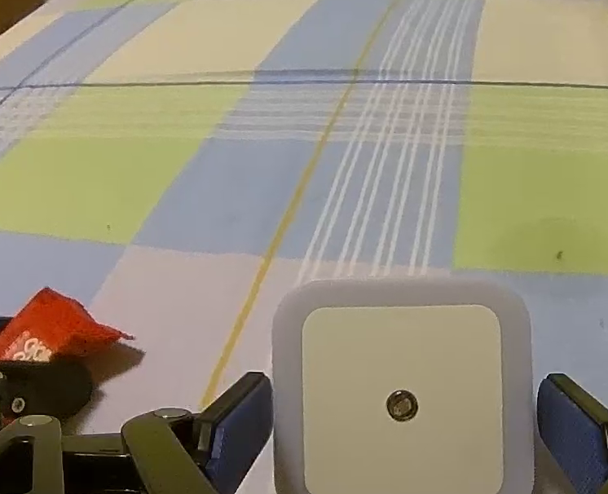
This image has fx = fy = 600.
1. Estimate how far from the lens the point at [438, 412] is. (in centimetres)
The point at [438, 412] sits about 11.8 centimetres away.
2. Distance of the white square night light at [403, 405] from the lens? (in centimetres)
The camera is 12.3 centimetres from the white square night light at [403, 405].
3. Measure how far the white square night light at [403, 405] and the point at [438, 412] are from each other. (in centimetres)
About 0.8 centimetres apart.
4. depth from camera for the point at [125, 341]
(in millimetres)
Somewhere near 229 millimetres.
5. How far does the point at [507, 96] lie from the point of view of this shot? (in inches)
About 13.4 inches.
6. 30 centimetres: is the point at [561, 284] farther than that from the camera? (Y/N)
N
